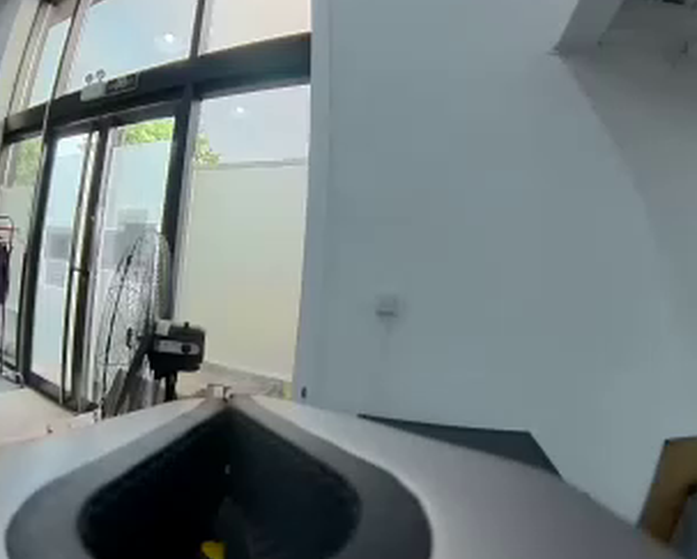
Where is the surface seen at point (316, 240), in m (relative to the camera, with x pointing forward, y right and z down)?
(1.542, -0.136, -0.170)

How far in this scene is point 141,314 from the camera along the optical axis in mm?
991

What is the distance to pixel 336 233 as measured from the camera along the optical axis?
153.3 centimetres

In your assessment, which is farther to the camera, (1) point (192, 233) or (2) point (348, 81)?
(1) point (192, 233)

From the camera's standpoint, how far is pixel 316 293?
154.2 centimetres

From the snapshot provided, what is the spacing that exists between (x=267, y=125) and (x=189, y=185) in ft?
2.060

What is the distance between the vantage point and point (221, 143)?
1.972 metres

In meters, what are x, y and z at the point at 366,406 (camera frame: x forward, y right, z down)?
(1.517, 0.092, 0.533)

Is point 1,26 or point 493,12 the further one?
point 1,26

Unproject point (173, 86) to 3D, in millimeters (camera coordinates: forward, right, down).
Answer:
(1902, -1104, -1304)

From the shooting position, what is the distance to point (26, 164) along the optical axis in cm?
223.1

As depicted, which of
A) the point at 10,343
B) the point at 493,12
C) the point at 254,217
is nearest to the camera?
the point at 493,12

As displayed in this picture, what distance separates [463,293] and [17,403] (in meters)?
3.062

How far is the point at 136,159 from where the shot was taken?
2053 mm

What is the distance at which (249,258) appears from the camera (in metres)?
1.922

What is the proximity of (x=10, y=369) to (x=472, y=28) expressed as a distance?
418.7 cm

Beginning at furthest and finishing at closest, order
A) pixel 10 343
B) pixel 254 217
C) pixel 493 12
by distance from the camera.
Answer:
pixel 10 343 → pixel 254 217 → pixel 493 12

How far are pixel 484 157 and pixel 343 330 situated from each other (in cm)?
92.4

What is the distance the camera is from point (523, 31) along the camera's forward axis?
1403 millimetres

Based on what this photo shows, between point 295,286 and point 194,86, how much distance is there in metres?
1.474

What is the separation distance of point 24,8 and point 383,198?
14.944 ft

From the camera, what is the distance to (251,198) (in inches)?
75.94

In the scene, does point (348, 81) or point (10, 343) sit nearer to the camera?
point (348, 81)
